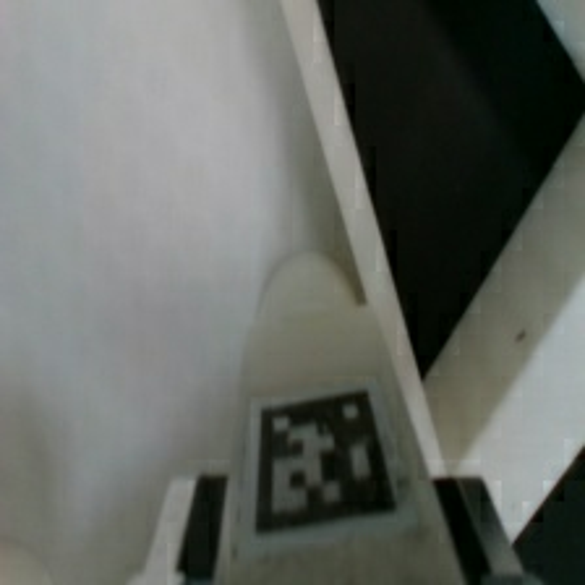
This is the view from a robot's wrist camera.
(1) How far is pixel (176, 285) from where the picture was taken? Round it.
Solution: 12 centimetres
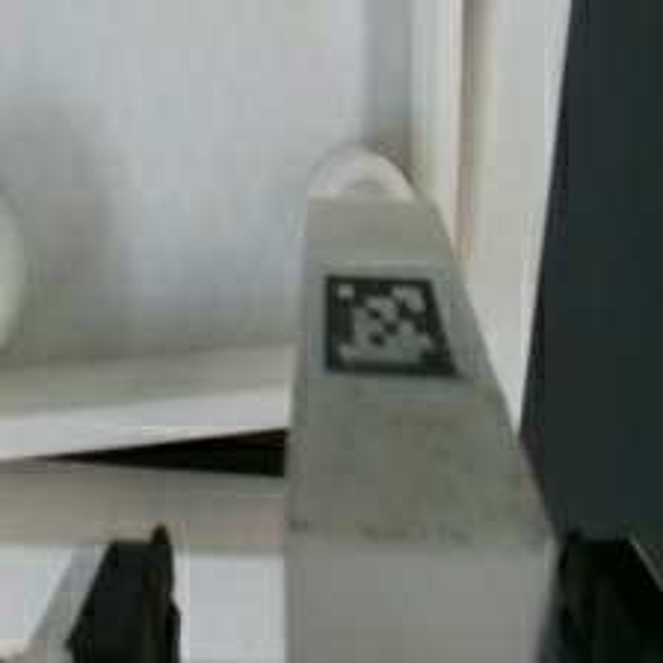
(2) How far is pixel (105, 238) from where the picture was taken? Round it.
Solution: 14 centimetres
